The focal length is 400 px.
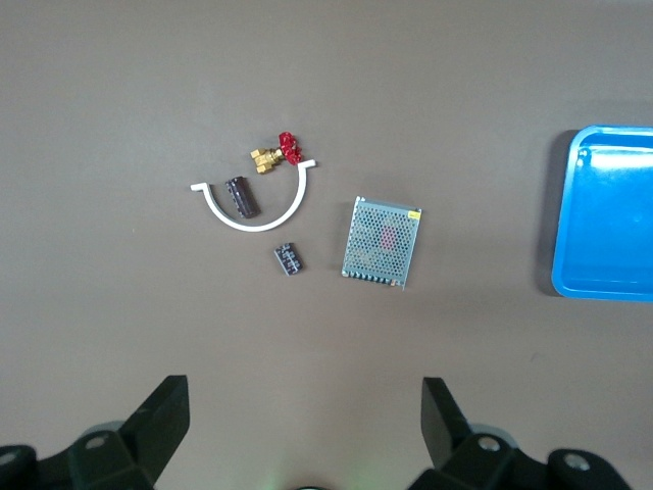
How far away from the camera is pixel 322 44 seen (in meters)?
0.603

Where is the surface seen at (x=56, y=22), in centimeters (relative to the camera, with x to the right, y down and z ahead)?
(-42.3, -35.0, 60.8)

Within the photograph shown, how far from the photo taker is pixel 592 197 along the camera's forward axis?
0.622 meters

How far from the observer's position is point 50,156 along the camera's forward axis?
2.098 ft

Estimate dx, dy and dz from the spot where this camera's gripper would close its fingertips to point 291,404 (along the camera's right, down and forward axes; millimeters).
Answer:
(-57, 211, 529)

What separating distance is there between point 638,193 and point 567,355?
11.23 inches

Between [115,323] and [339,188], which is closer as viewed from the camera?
[339,188]

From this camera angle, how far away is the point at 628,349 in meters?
0.661

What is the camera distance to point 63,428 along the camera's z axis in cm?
71.2

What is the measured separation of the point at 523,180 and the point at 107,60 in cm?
68.3

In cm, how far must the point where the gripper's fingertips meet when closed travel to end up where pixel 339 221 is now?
49.1

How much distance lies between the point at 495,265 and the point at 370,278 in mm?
208

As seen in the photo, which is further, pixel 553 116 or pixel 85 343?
pixel 85 343

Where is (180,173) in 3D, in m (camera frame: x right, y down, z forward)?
(-0.242, -0.123, 0.638)

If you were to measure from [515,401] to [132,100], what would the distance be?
811 millimetres

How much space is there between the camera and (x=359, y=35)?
23.58 inches

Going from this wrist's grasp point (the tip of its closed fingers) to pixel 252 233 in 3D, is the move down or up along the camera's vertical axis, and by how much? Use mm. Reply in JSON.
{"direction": "up", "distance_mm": 89}

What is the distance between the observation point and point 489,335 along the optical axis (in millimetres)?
664

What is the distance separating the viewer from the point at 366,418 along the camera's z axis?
692 mm

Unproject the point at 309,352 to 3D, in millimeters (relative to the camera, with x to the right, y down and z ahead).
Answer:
(-34, 177, 678)

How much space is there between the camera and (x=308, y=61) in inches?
23.90

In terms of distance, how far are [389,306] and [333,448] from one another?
0.280 m

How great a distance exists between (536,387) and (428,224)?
34.3 centimetres

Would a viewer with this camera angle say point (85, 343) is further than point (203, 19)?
Yes

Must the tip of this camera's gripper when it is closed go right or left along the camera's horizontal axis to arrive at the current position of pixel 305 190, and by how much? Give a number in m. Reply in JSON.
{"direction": "left", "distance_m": 0.028}
